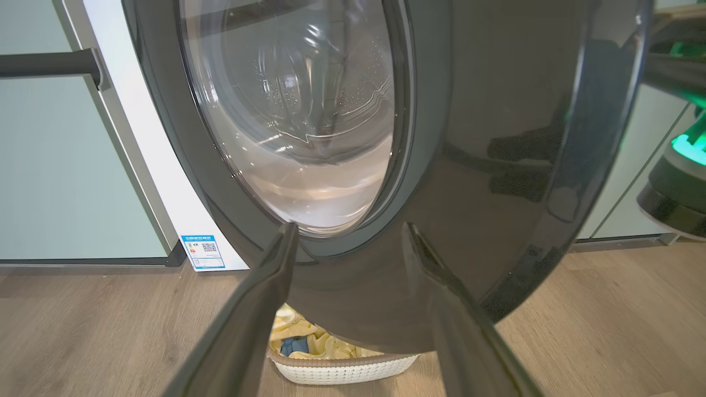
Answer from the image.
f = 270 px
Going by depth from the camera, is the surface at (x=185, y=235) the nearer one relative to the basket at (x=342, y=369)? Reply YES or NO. NO
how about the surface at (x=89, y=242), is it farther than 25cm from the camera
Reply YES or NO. YES
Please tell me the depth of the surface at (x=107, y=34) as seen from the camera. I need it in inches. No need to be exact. 13in
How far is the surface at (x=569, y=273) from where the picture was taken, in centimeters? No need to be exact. 72cm
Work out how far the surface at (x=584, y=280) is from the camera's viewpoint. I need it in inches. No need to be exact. 28in
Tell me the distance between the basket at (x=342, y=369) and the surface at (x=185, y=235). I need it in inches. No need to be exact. 16in
